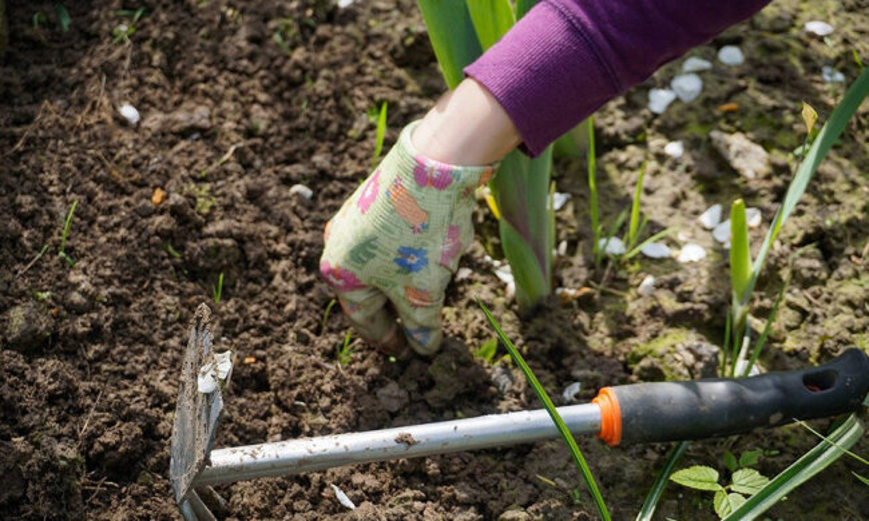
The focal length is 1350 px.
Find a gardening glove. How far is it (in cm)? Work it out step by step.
Position in the image: (400, 245)
Edge pixels: (373, 341), (416, 122)
Span in pixels = sqrt((416 - 373)^2 + (341 - 122)^2) = 223 px
True span: about 14.5 cm
Distance from the camera = focal length * true span / span in pixels = 1350 * 14.5 / 223 = 87.8 cm
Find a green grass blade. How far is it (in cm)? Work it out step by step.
Position in the image: (592, 189)
Edge pixels: (590, 116), (596, 261)
Span in pixels = sqrt((596 - 590)^2 + (261 - 116)^2) = 145 px
True span: about 10.1 cm
Distance from the camera = focal length * true span / span in pixels = 1350 * 10.1 / 145 = 94.0 cm
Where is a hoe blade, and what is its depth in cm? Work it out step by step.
Position in the image: (194, 413)
Edge pixels: (183, 504), (205, 306)
Span in pixels = sqrt((205 - 183)^2 + (504 - 306)^2) = 199 px
True span: about 11.6 cm
Distance from the camera = focal length * true span / span in pixels = 1350 * 11.6 / 199 = 78.7 cm
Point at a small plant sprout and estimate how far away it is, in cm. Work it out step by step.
Position in the image: (67, 234)
Edge pixels: (67, 263), (74, 201)
Span in pixels = sqrt((74 - 67)^2 + (263 - 201)^2) = 62 px
True span: about 4.3 cm
Distance from the camera = focal length * true span / span in pixels = 1350 * 4.3 / 62 = 93.6 cm
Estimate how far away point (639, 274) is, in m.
0.991
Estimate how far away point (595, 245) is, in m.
0.973
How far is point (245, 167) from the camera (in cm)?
101.6
